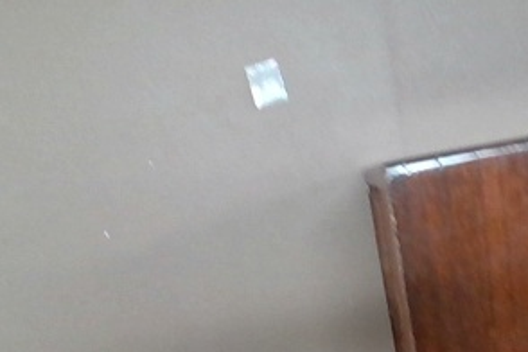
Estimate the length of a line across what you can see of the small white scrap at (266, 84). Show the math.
Actual size ≈ 3.3 cm
Edges: (260, 61), (272, 104)
Size in pixels = √((272 − 260)² + (104 − 61)²) = 45 px
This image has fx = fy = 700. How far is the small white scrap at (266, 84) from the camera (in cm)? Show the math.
Distance from the camera = focal length × actual size / size in pixels = 700 × 3.3 / 45 = 51.3 cm
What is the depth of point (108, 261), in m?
0.536
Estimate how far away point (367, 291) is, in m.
0.534
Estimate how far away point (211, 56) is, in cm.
51.3
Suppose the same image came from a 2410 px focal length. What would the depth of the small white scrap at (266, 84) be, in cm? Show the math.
Distance from the camera = focal length × actual size / size in pixels = 2410 × 3.3 / 45 = 176.7 cm
